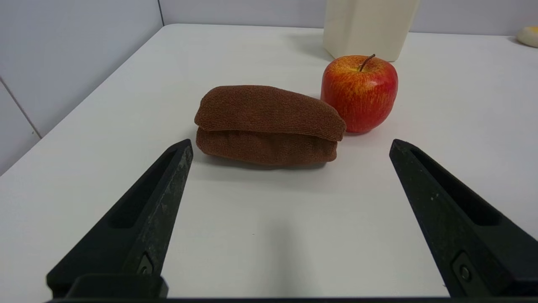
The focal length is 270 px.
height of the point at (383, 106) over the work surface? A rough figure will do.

Approx. 4 cm.

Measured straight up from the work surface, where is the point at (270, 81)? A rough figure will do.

Approx. 0 cm.

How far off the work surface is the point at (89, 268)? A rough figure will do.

Approx. 12 cm.

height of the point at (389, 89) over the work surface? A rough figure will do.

Approx. 6 cm.

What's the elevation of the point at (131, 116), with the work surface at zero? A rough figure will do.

Approx. 0 cm.

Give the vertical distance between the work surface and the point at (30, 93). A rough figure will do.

Approx. 4 cm.

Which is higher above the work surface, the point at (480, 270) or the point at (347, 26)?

The point at (480, 270).

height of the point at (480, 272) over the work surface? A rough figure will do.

Approx. 11 cm.

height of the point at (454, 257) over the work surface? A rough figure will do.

Approx. 10 cm.

